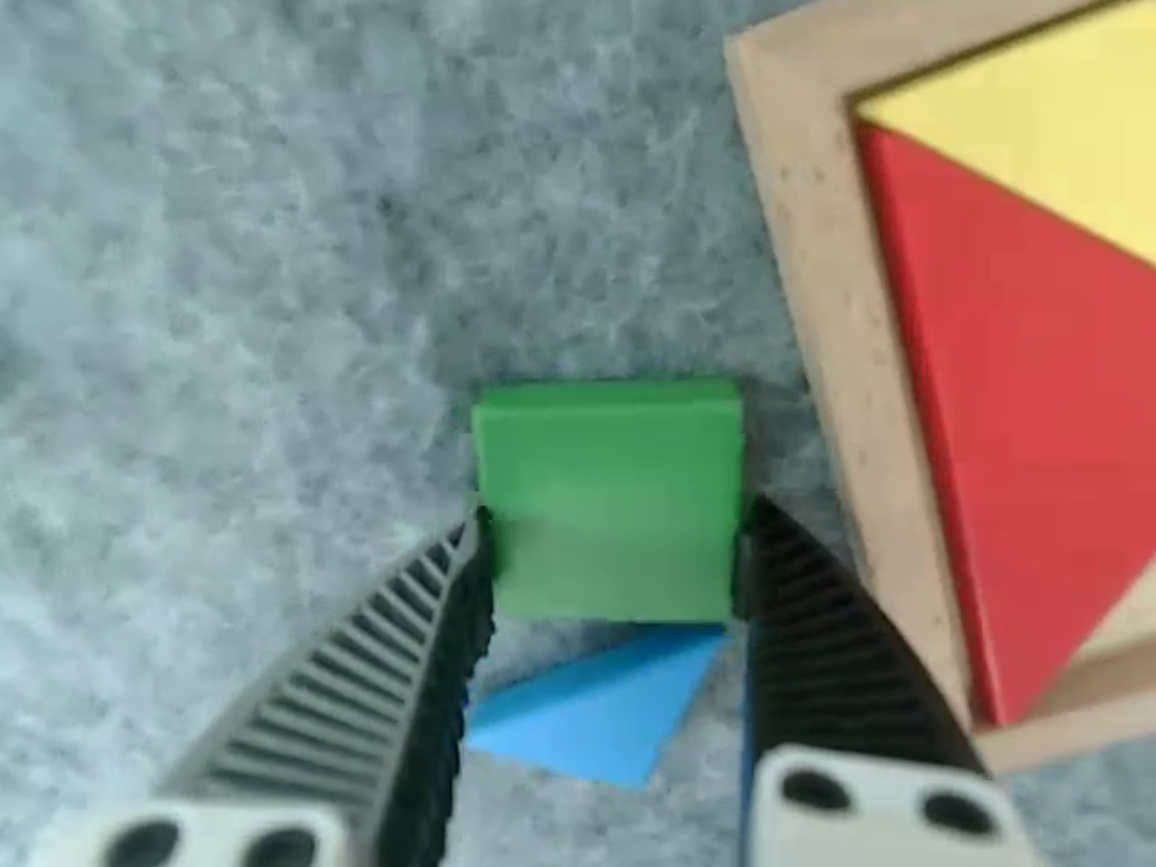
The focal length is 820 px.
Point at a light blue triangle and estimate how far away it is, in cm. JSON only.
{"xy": [596, 710], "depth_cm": 12.1}
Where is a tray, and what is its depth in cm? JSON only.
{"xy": [813, 326], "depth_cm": 9.8}
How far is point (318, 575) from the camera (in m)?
0.12
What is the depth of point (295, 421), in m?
0.11
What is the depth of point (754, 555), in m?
0.10
